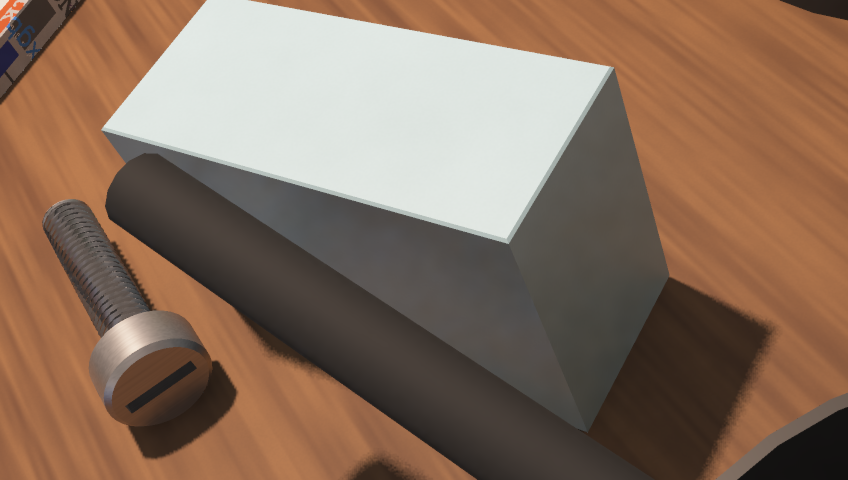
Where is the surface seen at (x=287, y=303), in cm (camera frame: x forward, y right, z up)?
(29.4, -3.2, -1.5)

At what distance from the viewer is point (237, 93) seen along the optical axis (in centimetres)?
37.1

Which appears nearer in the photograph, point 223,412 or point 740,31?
point 223,412

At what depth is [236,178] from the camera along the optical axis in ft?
1.18

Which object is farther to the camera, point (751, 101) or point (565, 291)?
point (751, 101)

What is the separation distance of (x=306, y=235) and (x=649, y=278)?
0.11 m

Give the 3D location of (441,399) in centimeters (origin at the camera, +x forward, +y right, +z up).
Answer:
(27.4, 0.4, -3.5)

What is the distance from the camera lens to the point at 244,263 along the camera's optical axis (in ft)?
0.99

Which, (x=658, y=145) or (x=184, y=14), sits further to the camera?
(x=184, y=14)

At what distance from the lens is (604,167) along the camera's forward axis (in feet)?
1.12

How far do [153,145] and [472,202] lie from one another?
0.11 meters

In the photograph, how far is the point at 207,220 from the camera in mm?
309

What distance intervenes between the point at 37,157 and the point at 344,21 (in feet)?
0.72

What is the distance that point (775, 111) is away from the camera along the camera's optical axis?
0.43 m

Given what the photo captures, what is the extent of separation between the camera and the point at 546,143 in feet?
1.05

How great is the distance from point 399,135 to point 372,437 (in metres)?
0.11

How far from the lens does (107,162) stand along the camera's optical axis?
0.53 m

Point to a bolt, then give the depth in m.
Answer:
(136, 341), 0.405 m
